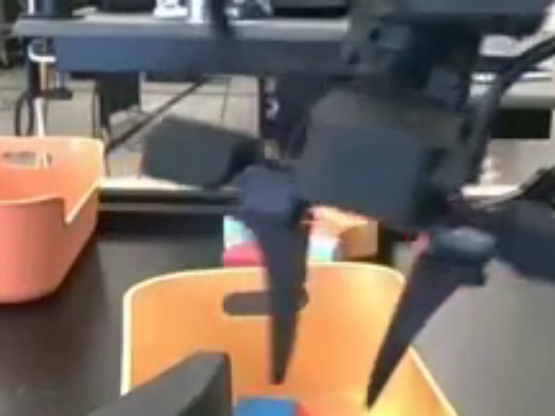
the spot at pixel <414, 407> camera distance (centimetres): 40.1
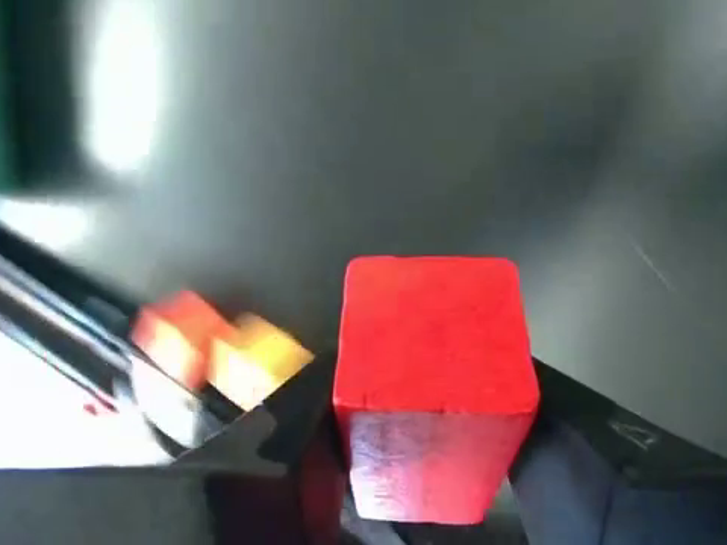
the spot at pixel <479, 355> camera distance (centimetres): 7.5
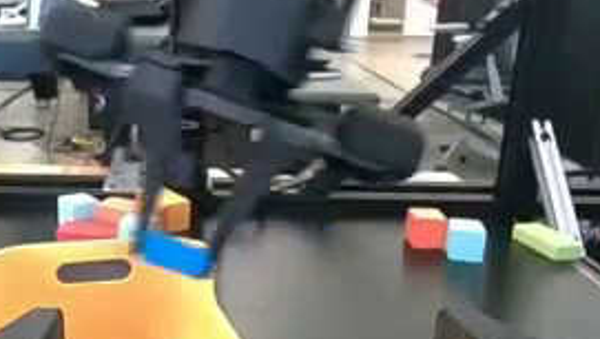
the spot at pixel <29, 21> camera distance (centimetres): 107.3
